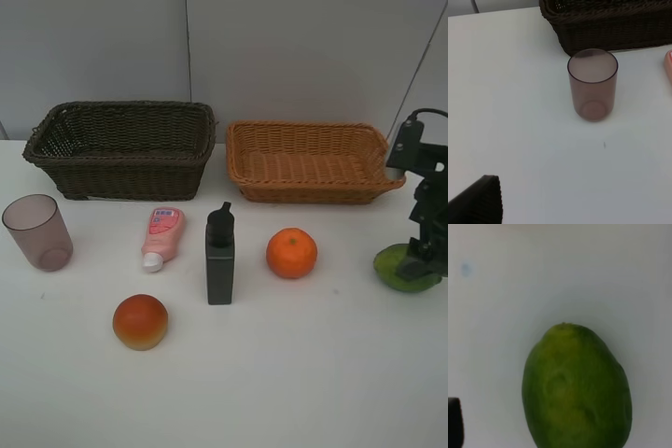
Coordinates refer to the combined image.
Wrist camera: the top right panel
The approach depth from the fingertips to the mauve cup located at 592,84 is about 242 mm.
